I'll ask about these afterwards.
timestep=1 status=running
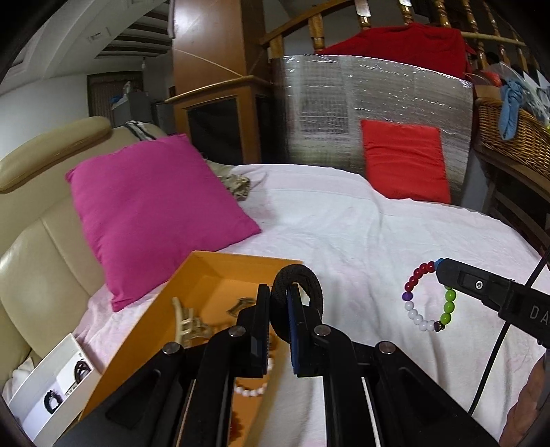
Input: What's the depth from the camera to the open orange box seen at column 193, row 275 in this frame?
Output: 0.352 m
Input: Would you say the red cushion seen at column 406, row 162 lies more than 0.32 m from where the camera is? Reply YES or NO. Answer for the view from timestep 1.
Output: YES
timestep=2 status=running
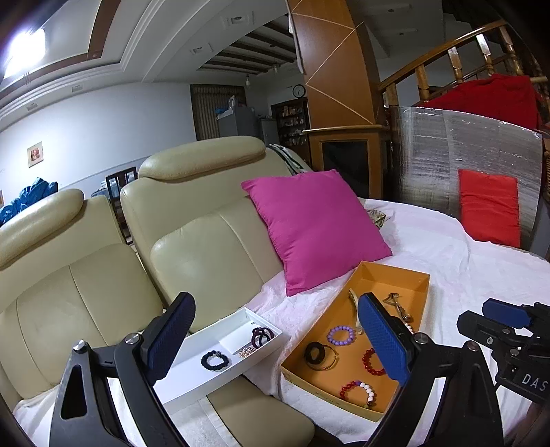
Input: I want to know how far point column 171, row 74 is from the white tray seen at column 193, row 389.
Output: 4.591 m
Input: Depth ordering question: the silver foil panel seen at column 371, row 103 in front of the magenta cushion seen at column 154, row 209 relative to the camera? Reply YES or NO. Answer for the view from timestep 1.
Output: NO
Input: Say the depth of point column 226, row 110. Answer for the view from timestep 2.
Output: 3.832 m
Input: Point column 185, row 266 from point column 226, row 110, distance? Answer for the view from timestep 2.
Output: 4.367 m
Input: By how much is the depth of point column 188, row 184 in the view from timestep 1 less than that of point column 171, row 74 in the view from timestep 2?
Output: 2.372 m
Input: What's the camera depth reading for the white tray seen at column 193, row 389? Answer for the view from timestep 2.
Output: 0.275 m
